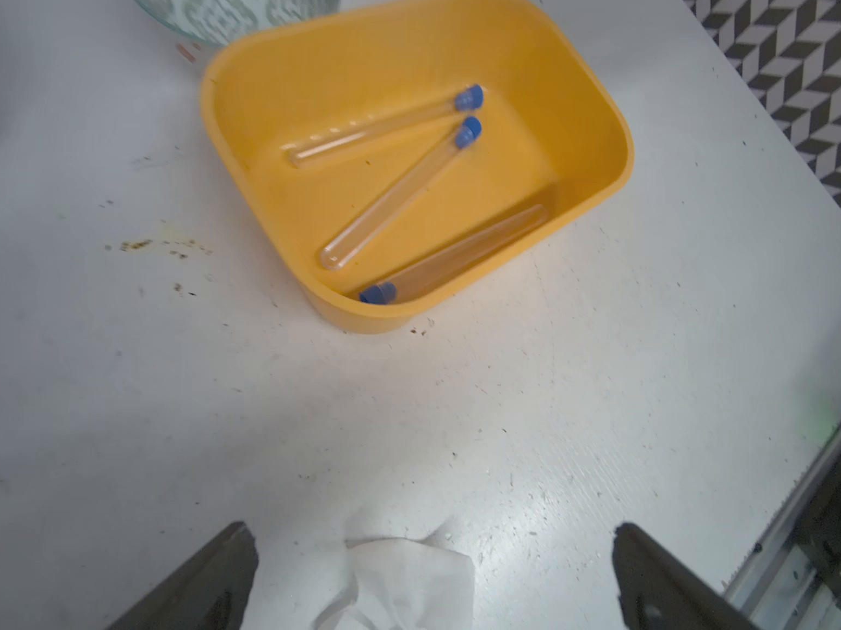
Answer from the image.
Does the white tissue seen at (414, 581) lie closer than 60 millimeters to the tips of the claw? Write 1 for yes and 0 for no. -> 0
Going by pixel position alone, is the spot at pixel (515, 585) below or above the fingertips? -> below
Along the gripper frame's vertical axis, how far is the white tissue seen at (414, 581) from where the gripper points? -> 119 millimeters down
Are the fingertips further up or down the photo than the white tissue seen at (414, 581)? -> up
